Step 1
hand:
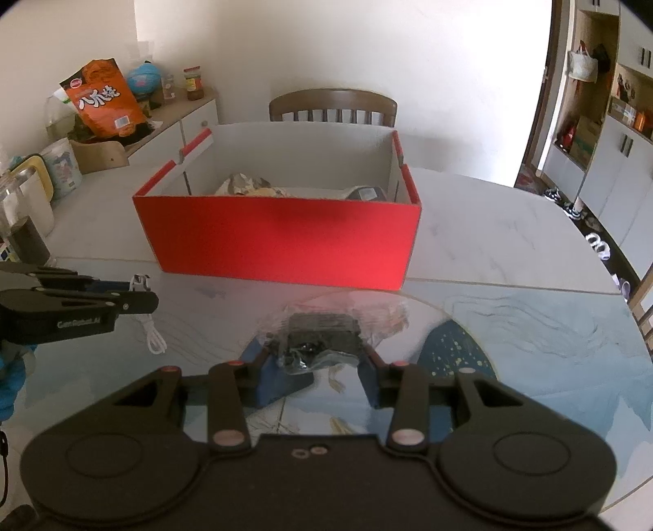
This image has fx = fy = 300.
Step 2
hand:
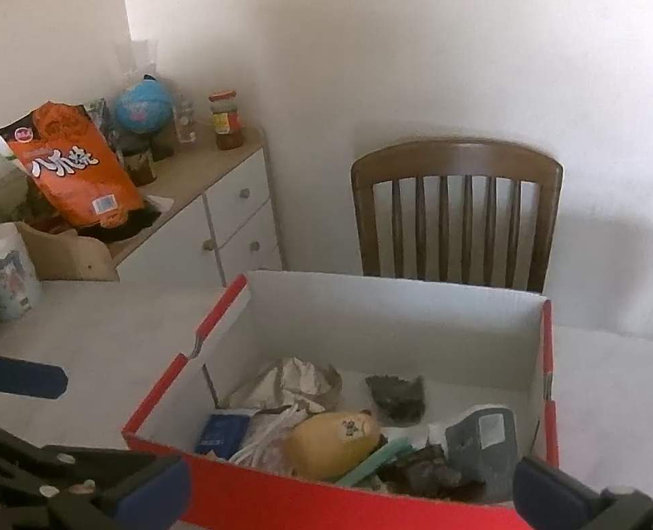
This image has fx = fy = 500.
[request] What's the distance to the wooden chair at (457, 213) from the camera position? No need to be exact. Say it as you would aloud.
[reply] one hundred eleven centimetres
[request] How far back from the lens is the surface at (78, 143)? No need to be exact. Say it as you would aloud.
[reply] sixty-four centimetres
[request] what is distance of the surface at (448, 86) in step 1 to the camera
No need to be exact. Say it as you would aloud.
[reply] eighty-eight centimetres
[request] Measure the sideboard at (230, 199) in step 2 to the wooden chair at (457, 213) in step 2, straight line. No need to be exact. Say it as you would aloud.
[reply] fifty centimetres
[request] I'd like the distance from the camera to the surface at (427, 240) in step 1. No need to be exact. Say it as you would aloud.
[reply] thirty-seven centimetres
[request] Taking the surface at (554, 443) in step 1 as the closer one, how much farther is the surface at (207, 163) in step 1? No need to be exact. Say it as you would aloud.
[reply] thirty-six centimetres
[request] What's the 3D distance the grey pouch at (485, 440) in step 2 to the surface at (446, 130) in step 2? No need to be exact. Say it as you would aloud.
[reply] eighty-seven centimetres
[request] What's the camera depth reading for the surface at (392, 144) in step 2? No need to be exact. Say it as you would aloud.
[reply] one hundred thirteen centimetres
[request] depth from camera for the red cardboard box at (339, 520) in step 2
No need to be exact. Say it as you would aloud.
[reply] twenty-seven centimetres
